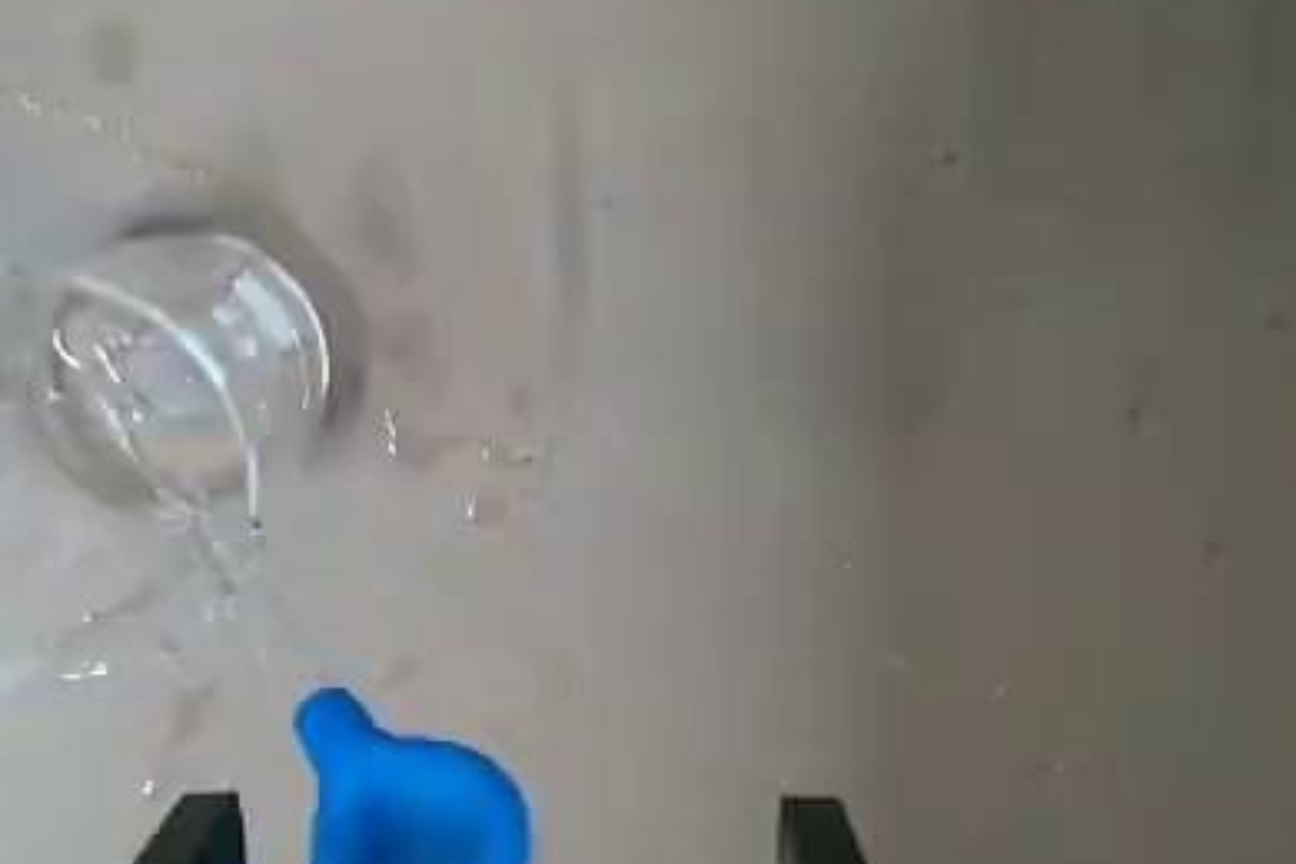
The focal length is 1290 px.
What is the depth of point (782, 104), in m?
0.381
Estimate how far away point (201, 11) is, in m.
0.367
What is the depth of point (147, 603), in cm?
40.4
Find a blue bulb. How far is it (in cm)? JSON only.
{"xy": [420, 822], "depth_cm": 21.3}
